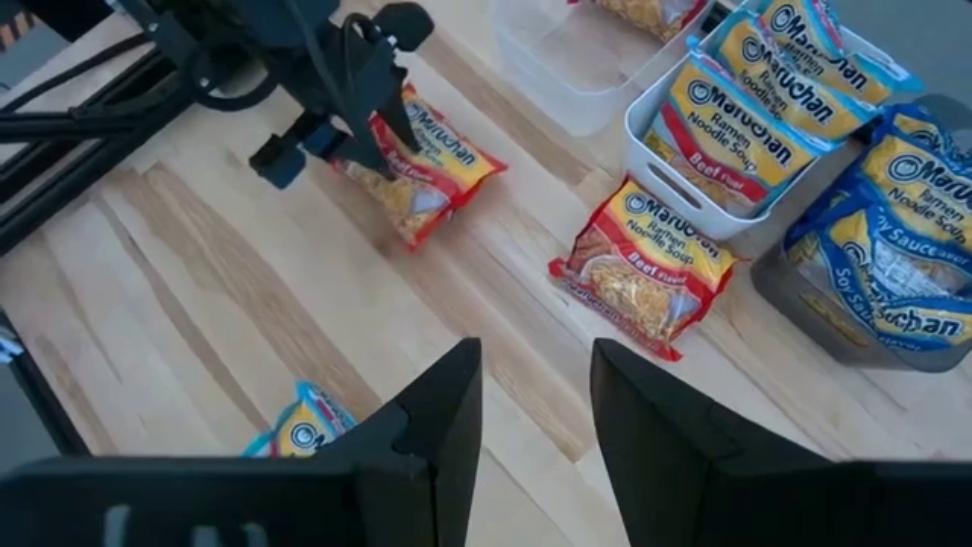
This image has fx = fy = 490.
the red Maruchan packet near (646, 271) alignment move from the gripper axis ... right by 11.9cm and down by 8.7cm
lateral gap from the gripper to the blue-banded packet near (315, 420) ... left by 15.3cm
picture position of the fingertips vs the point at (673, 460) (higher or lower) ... higher
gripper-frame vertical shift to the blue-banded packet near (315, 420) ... down by 18.8cm
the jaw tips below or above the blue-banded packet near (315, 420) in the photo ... above
